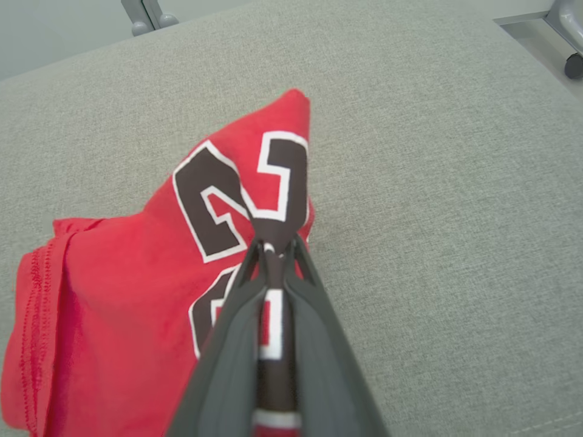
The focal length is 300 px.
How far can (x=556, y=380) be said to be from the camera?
0.578 feet

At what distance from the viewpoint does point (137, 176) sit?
9.35 inches

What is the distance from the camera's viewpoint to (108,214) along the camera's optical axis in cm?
22.3

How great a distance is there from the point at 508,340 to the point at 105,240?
0.244 metres

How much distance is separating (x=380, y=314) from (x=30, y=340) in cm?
20.5

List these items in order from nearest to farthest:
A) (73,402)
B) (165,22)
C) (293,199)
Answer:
(293,199) < (73,402) < (165,22)

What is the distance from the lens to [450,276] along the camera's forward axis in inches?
7.65

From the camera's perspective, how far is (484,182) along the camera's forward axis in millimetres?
219

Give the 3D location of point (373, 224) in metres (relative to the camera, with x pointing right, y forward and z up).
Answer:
(0.055, 0.209, -0.004)

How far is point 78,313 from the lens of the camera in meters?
0.166

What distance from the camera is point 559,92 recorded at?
0.847ft

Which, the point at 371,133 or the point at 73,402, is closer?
the point at 73,402

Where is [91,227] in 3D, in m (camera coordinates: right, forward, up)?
(-0.128, 0.181, -0.006)

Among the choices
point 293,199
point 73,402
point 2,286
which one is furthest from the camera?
point 2,286

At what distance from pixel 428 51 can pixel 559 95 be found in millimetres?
113

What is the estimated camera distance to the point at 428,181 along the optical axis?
0.726 feet

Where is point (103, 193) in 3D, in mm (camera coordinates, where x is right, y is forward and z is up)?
(-154, 232, 21)

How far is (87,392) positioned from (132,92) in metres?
0.267

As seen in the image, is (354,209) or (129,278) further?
(354,209)

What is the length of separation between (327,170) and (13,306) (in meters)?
0.253

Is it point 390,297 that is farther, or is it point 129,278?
point 390,297

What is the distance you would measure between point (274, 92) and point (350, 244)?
0.158 metres

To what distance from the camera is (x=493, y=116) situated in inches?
9.65
